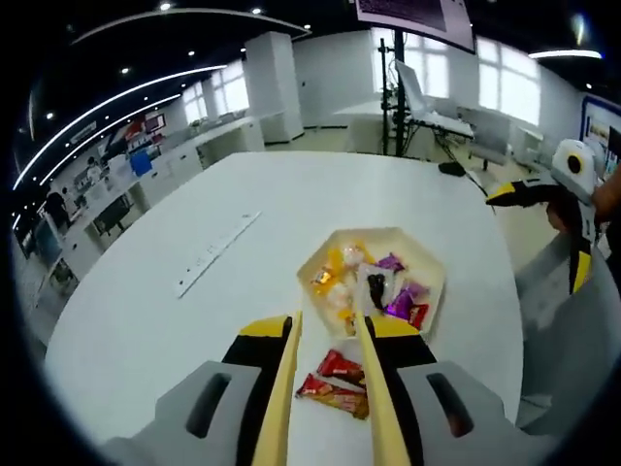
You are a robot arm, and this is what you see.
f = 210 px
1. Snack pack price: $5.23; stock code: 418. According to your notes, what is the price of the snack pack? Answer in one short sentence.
The snack pack costs $5.23.
2. For this photo, is the red wrappers seen at (332,395) or the spot at pixel (322,96) closer to the camera?
The red wrappers seen at (332,395) are closest.
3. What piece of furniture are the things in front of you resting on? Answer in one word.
Table
4. Okay, the spot at pixel (351,337) versus the spot at pixel (418,67): which one's closer to the camera?
Should be the spot at pixel (351,337).
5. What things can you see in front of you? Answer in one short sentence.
I can see a pale tray of colorful wrapped snacks, red snack packets, a white ruler-like strip, a white table and another gripper.
6. Tell me how far into the scene the spot at pixel (241,320) sits, measured from the camera. (in metres)
Its depth is about 0.27 metres.
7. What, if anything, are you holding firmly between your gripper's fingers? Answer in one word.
Nothing
